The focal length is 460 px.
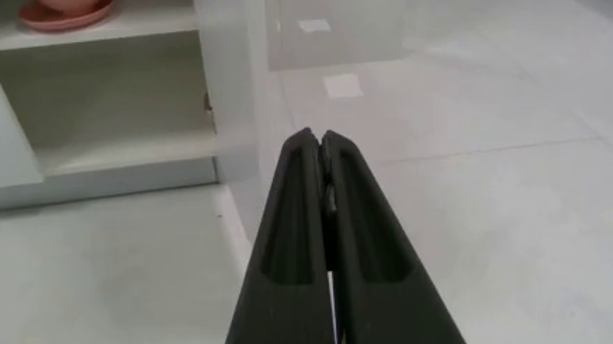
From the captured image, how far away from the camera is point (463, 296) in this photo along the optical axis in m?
0.841

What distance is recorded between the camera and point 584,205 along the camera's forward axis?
99.9cm

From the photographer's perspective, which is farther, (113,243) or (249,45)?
(113,243)

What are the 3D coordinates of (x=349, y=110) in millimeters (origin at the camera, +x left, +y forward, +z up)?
(-117, 1254, 166)

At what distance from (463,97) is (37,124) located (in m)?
1.097

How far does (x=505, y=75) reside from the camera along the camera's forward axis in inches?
54.01

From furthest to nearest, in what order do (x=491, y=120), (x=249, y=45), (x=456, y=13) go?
(x=456, y=13)
(x=491, y=120)
(x=249, y=45)

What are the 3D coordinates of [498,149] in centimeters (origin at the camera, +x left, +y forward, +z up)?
(-46.6, 113.1, 5.4)

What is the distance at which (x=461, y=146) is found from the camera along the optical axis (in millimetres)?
1142

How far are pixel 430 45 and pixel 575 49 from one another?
1.465 ft

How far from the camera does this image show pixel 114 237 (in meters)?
0.943

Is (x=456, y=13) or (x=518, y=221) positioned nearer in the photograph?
(x=518, y=221)

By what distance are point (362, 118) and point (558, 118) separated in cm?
51.2

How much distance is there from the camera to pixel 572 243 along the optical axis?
3.033 feet

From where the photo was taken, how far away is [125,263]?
2.939ft

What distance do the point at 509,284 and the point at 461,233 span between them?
0.131m

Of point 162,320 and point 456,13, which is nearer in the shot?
point 162,320

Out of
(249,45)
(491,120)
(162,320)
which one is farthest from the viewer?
(491,120)

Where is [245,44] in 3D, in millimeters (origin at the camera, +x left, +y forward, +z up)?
(60, 451, 126)

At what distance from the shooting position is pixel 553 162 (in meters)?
1.100

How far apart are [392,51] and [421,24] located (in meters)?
0.187

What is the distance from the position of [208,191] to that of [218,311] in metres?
0.301

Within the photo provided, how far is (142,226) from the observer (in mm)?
964
